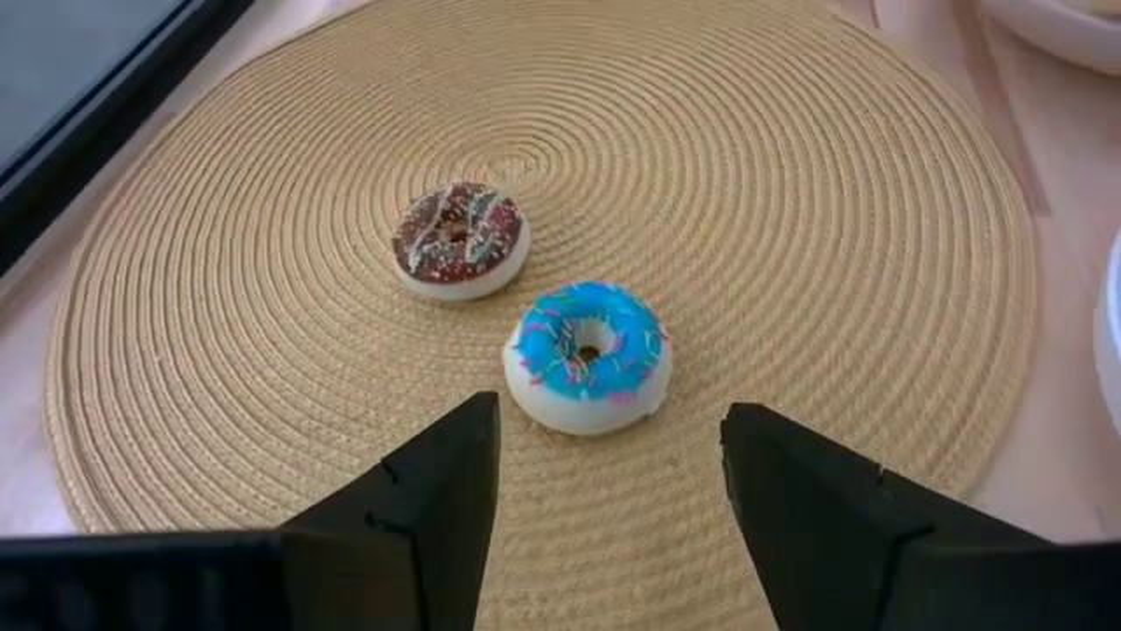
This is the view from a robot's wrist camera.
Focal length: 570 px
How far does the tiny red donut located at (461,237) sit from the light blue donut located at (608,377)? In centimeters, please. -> 7.5
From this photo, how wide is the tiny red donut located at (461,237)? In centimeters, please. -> 4.7
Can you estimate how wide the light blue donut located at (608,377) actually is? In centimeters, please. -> 4.2
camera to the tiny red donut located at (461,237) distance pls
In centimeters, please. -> 19.6
